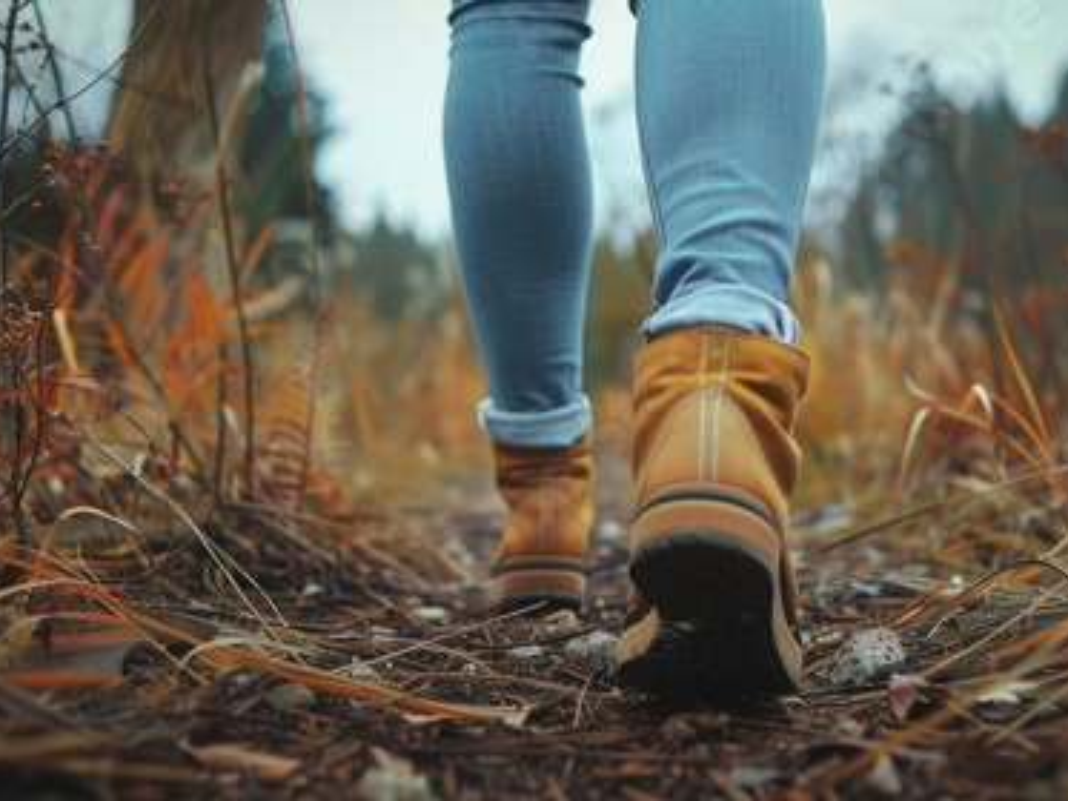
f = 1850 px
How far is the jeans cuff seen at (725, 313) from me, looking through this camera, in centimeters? Depth: 116.2 centimeters.
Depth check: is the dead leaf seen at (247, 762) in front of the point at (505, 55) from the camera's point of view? yes
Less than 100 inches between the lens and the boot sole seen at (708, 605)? yes
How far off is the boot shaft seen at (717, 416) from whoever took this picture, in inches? It's 44.8 inches away.
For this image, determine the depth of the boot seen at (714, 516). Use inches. Looks like 42.7 inches.
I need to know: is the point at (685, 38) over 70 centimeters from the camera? yes
